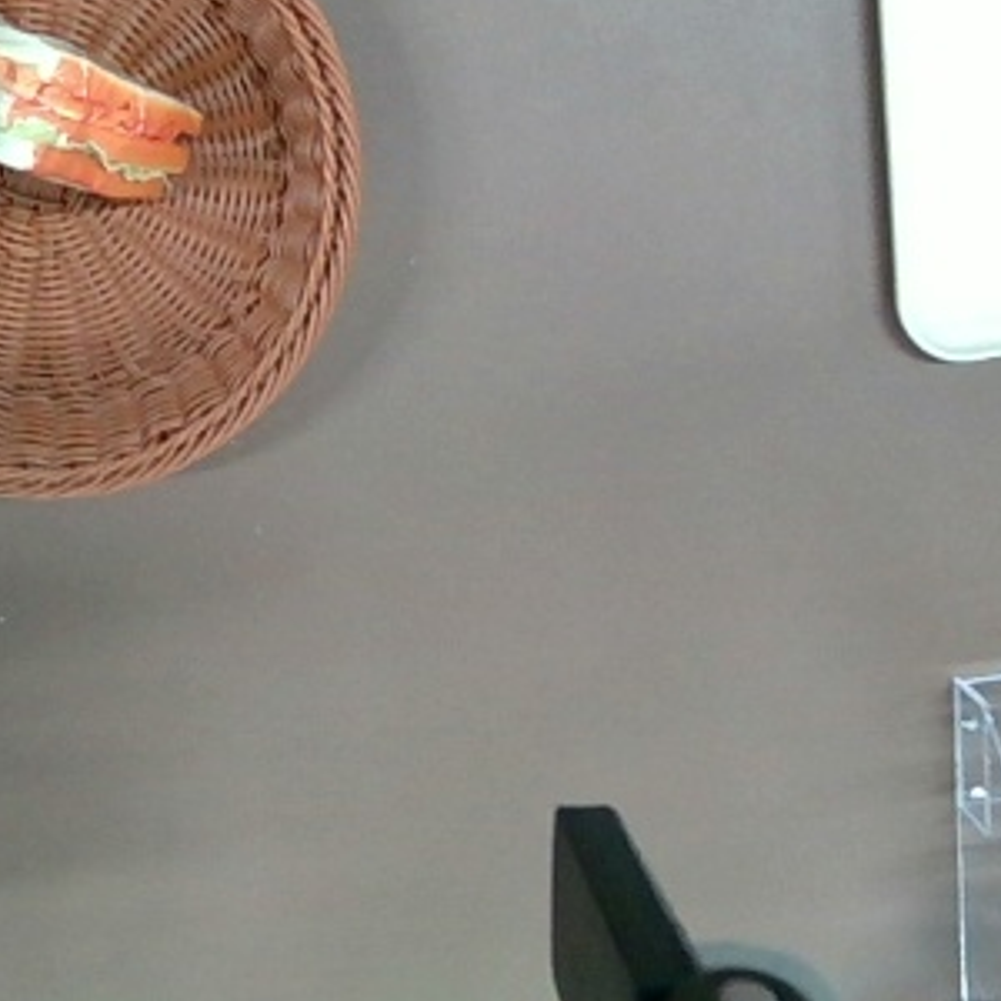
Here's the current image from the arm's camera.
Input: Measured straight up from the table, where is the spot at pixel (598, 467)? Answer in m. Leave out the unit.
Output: 0.000
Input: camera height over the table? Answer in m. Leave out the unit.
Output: 0.631
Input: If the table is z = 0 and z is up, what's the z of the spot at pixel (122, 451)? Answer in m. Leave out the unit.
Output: 0.046
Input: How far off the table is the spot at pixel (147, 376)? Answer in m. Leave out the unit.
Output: 0.017
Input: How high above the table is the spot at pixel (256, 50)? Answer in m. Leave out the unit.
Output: 0.022
